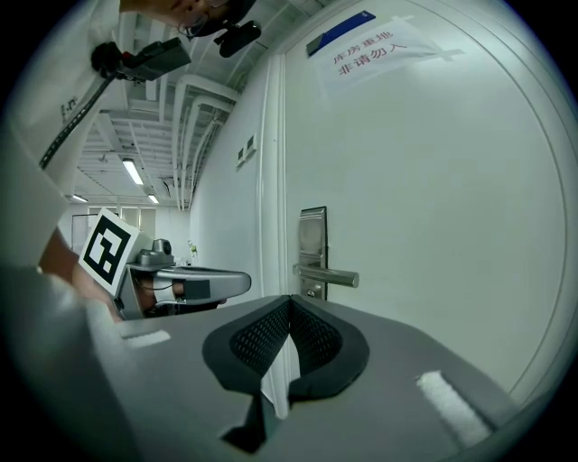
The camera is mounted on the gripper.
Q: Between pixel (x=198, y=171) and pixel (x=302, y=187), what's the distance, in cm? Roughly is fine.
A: About 285 cm apart.
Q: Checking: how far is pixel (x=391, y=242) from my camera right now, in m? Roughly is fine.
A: 0.19 m.
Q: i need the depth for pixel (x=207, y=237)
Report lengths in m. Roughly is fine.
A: It's roughly 1.36 m from the lens.
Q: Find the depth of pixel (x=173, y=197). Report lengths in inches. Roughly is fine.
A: It's about 137 in away.
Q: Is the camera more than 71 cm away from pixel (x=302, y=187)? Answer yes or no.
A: no
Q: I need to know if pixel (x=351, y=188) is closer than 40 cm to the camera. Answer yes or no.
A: yes
